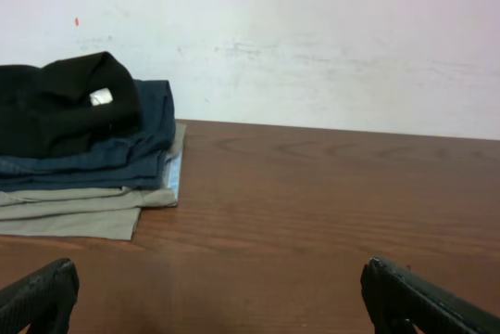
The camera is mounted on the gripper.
Q: To centre the white tag seen at (101,97) by extending the frame, which side should I extend, left or right?
A: left
Q: Which half of the picture would contain the white tag seen at (101,97), left or right, after a flip that keeps the top and bottom edges where they are?
A: right
